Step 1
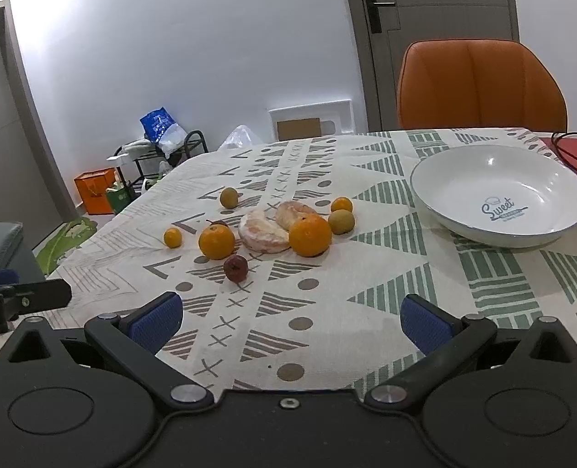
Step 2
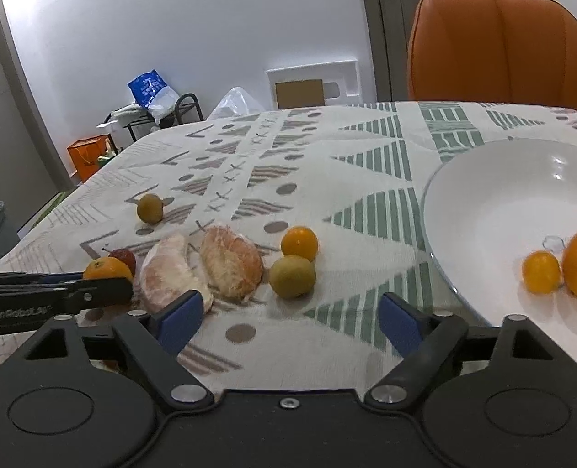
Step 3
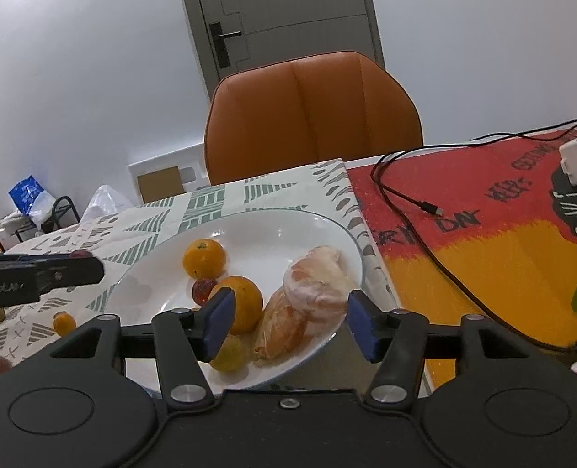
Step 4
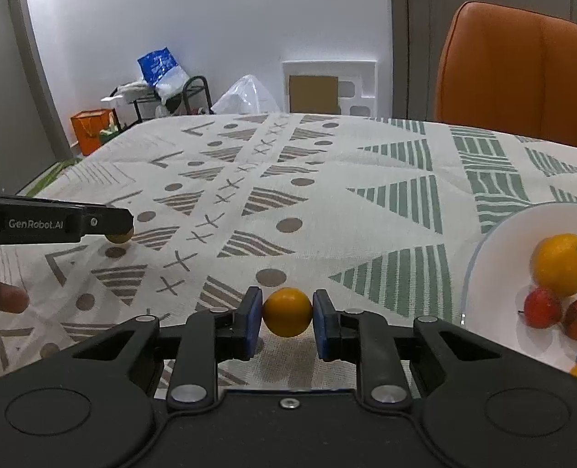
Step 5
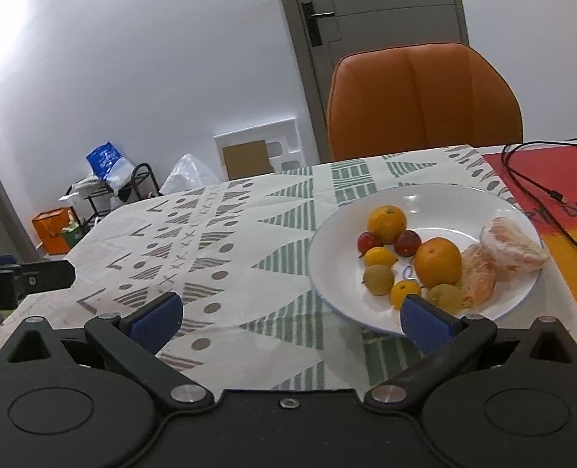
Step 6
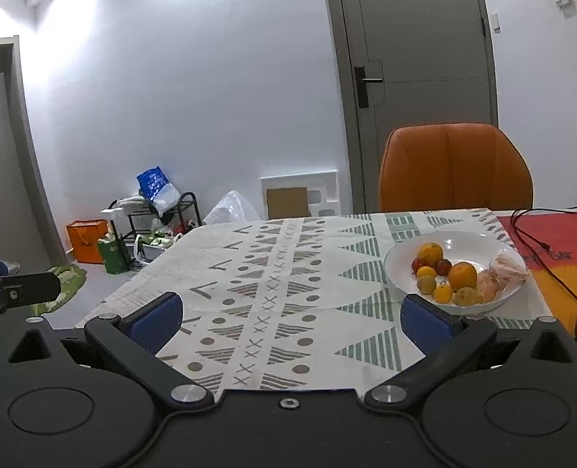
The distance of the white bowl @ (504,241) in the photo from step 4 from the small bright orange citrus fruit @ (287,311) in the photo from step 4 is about 0.13 meters.
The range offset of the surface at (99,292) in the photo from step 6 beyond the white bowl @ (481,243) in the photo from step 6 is 1.57 meters.
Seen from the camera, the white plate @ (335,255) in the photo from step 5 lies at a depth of 0.31 meters.
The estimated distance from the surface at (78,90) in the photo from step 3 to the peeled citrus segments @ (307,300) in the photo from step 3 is 1.87 meters.
